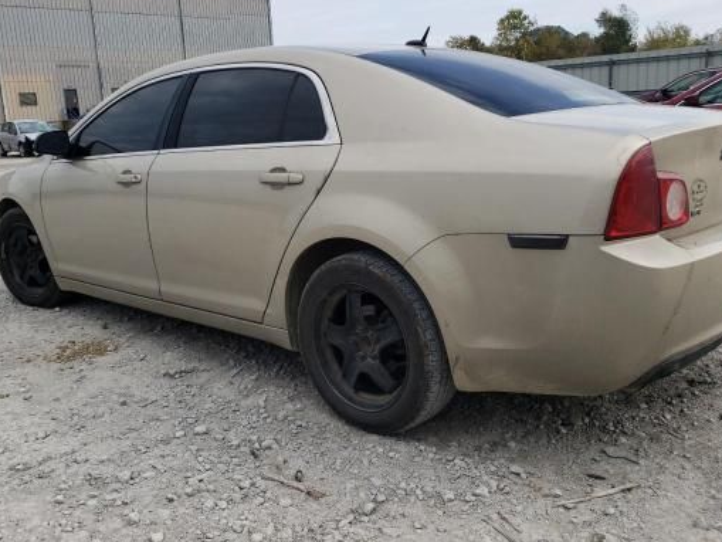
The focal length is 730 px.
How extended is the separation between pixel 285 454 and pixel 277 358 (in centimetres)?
101

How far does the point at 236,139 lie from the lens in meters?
3.32

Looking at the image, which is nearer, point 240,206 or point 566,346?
point 566,346

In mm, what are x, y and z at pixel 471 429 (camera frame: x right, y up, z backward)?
(444, -635, -2937)

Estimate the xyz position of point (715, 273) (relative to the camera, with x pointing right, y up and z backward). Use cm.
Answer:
(117, -1, -242)

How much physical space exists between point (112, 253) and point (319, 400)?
155 cm

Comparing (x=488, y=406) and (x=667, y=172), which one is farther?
(x=488, y=406)

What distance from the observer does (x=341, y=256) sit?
283 centimetres

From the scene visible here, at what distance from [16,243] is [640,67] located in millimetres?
21124

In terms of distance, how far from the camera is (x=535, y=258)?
2324 millimetres

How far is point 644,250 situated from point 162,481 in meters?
1.83

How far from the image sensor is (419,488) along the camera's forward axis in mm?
2545

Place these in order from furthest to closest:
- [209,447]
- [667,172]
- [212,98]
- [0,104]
1. [0,104]
2. [212,98]
3. [209,447]
4. [667,172]

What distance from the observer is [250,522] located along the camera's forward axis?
2.37m

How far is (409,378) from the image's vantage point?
2.69 metres

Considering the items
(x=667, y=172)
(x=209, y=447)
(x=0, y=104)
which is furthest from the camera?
(x=0, y=104)

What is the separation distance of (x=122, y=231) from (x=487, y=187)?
2.24 metres

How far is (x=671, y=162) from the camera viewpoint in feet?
7.69

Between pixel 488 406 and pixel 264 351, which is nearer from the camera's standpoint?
pixel 488 406

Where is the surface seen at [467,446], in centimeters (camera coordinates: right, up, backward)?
(41, -67, -281)

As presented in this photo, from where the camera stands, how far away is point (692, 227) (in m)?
2.45

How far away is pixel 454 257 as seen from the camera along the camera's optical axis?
2.48 m

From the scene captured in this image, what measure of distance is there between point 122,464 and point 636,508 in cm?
184
